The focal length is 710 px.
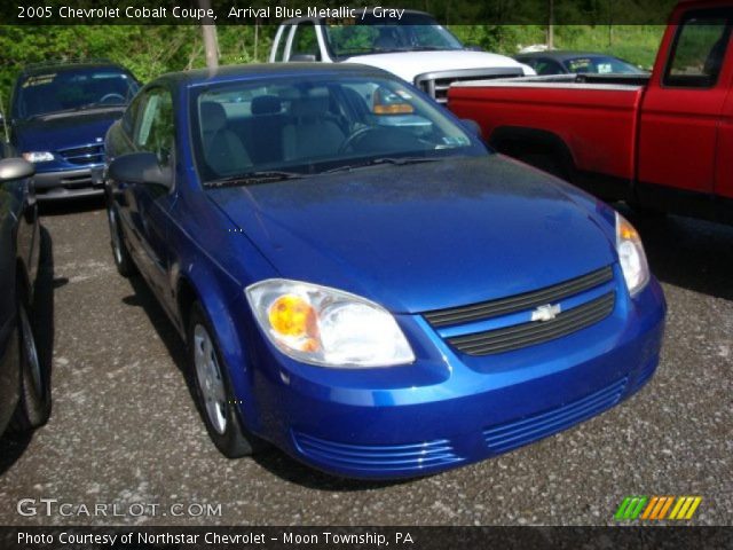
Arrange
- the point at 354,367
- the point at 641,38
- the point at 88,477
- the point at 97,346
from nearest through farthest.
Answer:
the point at 354,367
the point at 88,477
the point at 97,346
the point at 641,38

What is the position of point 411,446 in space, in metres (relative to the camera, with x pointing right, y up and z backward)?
(0.15, -0.56, -2.35)

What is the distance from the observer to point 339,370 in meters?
2.33

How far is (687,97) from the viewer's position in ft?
14.1

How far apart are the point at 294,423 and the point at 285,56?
7.37m

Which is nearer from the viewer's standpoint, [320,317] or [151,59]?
[320,317]

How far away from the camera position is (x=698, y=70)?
4328 mm

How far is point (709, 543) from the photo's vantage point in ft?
7.97

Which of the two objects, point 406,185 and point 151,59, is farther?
point 151,59

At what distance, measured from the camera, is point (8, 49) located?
51.0 ft

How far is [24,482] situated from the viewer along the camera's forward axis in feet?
9.74

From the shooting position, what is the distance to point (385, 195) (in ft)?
10.2

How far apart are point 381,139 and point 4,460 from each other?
234 cm

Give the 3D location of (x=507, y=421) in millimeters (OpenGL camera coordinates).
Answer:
(477, -492, -2408)

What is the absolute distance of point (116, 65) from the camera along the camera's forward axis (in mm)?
9625

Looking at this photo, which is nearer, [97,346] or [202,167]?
[202,167]

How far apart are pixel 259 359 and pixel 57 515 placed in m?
1.08

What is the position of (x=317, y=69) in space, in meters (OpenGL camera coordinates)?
(-0.28, 1.19, -4.14)

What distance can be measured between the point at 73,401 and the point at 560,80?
5.01m

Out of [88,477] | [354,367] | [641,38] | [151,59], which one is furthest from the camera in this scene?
[641,38]

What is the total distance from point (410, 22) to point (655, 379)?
632 cm

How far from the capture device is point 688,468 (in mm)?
2814

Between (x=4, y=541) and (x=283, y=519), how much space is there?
103 cm
